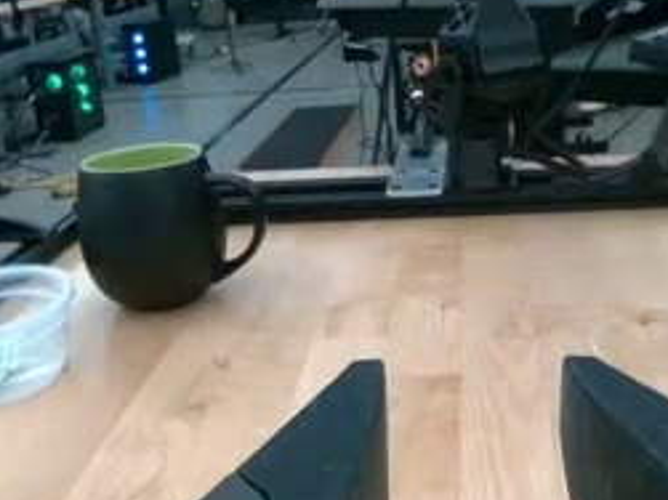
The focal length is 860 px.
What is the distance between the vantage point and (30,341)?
51.7 centimetres

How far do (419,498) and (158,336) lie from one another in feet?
0.822

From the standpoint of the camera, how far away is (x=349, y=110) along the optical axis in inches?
155.95

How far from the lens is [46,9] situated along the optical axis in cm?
426.0

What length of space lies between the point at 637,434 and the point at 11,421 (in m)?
0.477

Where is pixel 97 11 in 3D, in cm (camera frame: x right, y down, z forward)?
(-124.3, -126.0, 460.4)

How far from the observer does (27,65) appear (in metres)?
4.236

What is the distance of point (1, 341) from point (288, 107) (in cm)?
371.1

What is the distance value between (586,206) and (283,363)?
13.37 inches

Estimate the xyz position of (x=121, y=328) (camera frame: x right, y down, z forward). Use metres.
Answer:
(-0.145, 0.053, 0.602)

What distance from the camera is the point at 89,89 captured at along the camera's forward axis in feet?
14.548

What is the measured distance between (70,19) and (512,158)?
448.1 cm

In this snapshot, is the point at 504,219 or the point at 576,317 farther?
the point at 504,219

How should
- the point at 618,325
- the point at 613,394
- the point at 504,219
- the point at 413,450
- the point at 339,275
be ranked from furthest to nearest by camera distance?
the point at 504,219
the point at 339,275
the point at 618,325
the point at 413,450
the point at 613,394

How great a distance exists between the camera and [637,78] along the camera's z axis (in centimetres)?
93.2

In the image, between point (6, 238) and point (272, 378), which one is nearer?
point (272, 378)

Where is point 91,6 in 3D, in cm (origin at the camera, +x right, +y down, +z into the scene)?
(-125.0, -126.7, 453.0)

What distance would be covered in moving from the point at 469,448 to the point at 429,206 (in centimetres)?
35.7

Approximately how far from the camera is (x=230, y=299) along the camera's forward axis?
63.2cm

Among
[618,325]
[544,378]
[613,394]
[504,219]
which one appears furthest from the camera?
[504,219]

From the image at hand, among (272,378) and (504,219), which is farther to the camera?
(504,219)

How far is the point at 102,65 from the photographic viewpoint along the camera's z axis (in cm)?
498.2

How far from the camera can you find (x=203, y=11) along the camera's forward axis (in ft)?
17.444
